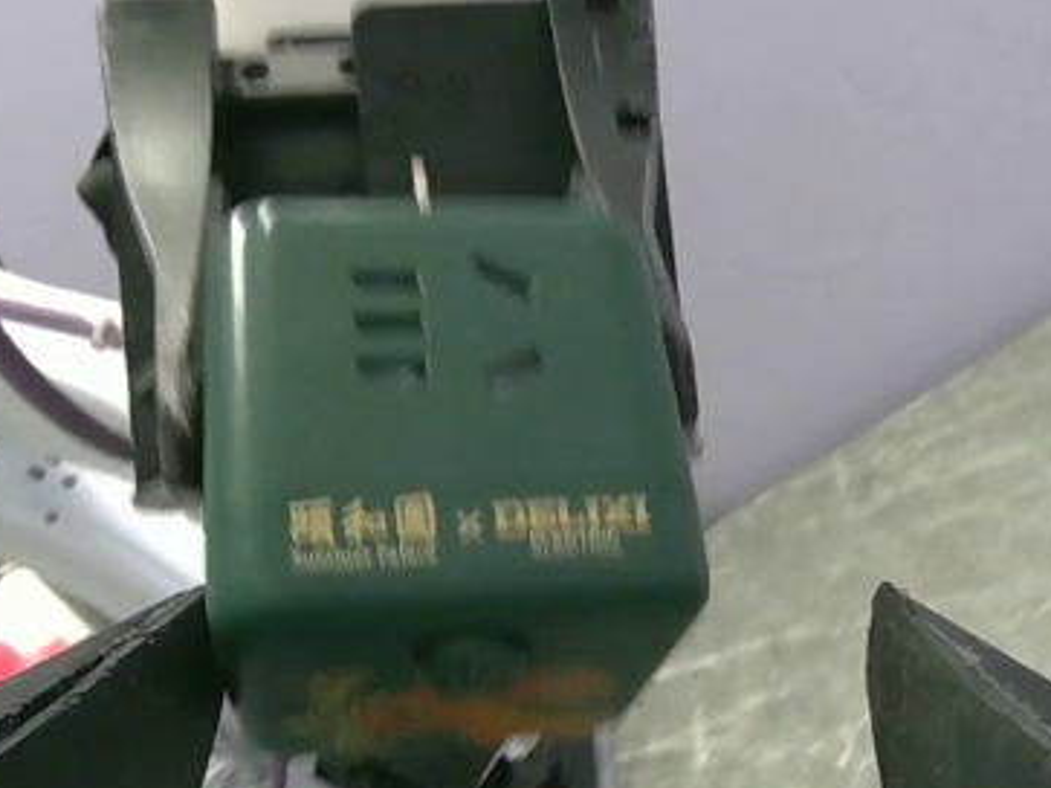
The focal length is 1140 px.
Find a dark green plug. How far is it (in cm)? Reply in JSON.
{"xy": [453, 514], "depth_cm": 12.4}
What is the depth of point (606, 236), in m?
0.147
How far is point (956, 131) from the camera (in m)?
0.703
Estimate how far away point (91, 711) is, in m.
0.109
